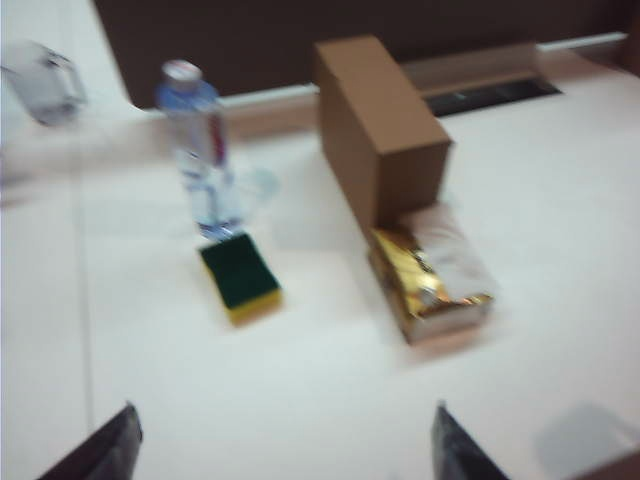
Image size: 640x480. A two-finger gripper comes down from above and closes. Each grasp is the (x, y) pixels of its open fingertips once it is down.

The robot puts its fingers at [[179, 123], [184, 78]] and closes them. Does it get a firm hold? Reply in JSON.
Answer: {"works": true}

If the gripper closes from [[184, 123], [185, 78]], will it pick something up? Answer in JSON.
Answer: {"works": true}

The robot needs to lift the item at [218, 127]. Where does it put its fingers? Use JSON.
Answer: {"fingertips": [[163, 117], [210, 76]]}

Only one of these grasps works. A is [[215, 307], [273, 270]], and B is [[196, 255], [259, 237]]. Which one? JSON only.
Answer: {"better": "A", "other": "slips"}

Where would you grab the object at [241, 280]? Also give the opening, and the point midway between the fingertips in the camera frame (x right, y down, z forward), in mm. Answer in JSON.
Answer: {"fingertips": [[207, 292], [271, 265]], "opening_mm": 88, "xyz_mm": [-114, 48, 585]}

